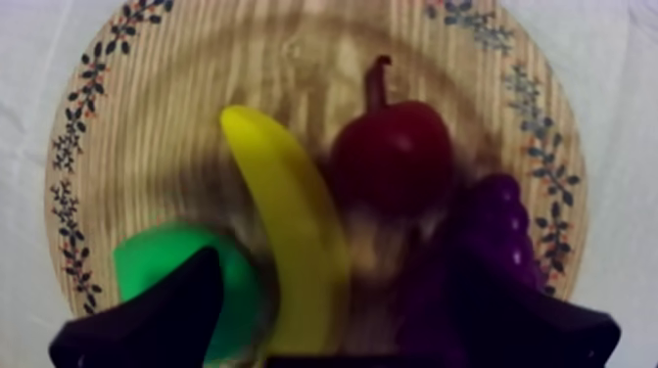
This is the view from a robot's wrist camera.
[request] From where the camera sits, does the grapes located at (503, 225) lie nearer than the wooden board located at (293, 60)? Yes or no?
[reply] yes
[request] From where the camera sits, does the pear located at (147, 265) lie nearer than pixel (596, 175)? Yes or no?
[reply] yes
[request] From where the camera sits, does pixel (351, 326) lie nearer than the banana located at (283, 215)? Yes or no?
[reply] no
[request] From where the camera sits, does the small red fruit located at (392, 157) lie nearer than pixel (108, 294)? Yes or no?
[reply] yes
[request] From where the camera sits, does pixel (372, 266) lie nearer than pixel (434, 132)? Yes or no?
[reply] no
